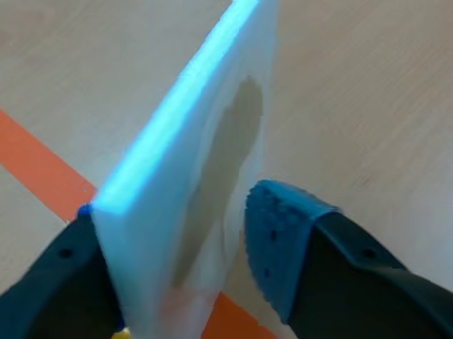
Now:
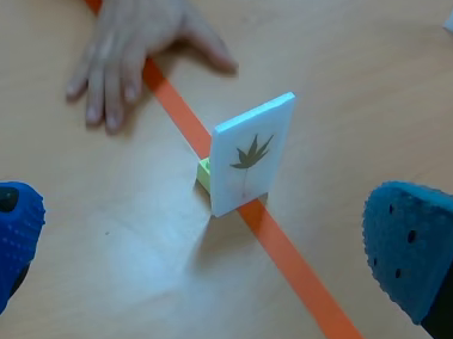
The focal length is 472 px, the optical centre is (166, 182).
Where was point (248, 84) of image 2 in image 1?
[133, 71]
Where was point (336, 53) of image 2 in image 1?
out of view
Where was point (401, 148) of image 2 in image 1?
[421, 98]
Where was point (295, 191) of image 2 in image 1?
hidden
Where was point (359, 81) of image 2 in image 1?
[308, 14]
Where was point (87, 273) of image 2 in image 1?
out of view
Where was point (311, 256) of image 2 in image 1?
out of view
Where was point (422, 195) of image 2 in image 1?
on the gripper
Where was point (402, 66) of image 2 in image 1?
out of view
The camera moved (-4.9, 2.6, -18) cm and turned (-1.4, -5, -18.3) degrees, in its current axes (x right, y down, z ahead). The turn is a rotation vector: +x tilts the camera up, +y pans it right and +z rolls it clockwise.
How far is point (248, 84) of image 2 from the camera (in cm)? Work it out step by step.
Match in image 1: (133, 71)
Lens distortion: small
With the camera's turn undone = (133, 71) rotated by (1.4, 5, 18.3) degrees = (212, 61)
Shift in x = 212 - 248 = -36 px
Pixels from centre = 212 - 166 = 46 px
Depth = (focal length * move right - pixels from centre * move ahead) / shift = (472 * (-4.9) - 46 * (-18)) / (-36) = (-2312.8 - (-828)) / (-36) = -1484.8 / (-36) = 41.2 cm
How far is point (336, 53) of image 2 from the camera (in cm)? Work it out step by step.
Match in image 1: out of view, so can't triangulate
Depth: about 45.2 cm
